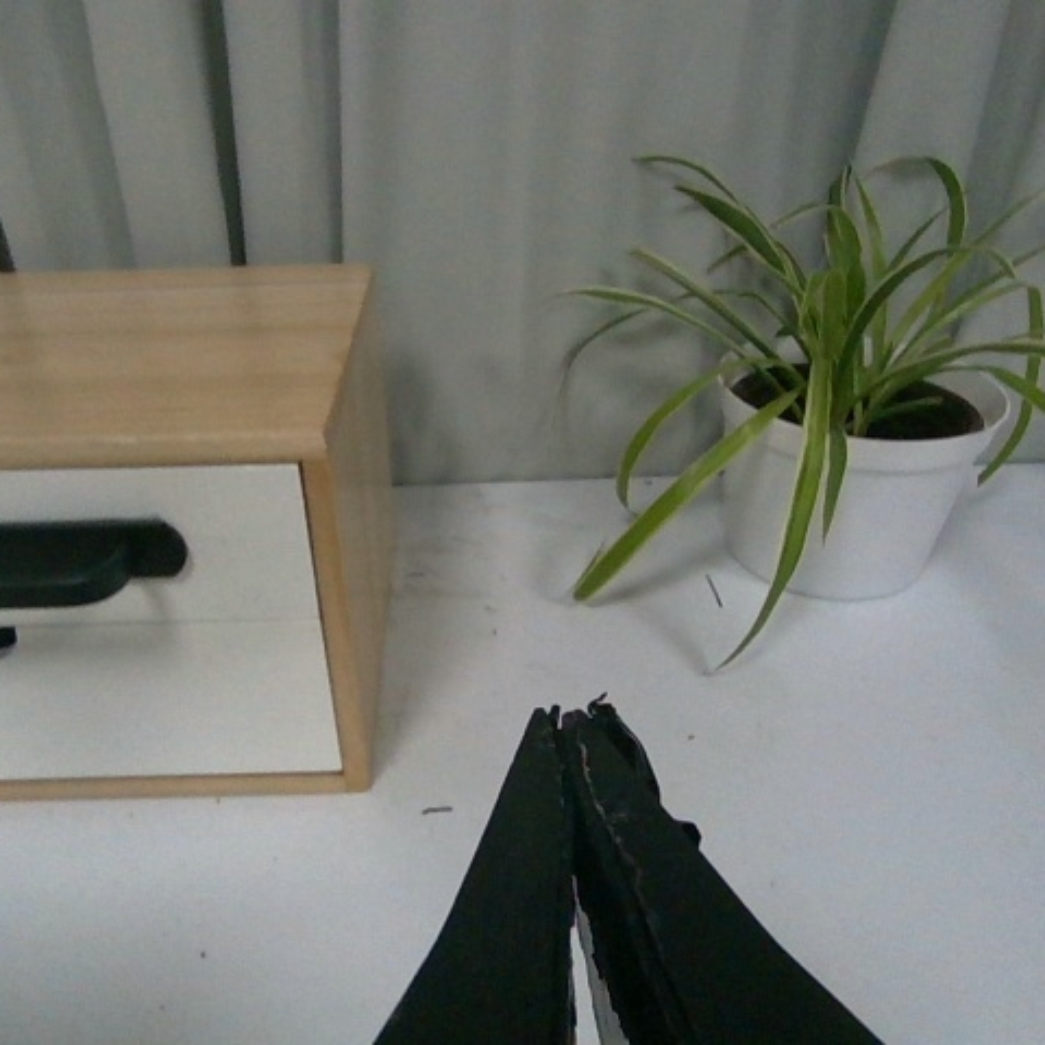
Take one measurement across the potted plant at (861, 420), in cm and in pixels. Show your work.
True size ≈ 27.6 cm
Edges: (861, 175), (861, 595)
Size in the image = 595 − 175 = 420 px
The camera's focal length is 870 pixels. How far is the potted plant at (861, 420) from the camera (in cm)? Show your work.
Distance = focal length × true size / size in the image = 870 × 27.6 / 420 = 57.2 cm
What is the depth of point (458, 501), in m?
0.70
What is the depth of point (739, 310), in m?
0.62
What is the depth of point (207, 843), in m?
0.42
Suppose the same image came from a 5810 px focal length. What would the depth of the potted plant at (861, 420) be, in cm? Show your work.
Distance = focal length × true size / size in the image = 5810 × 27.6 / 420 = 381.8 cm
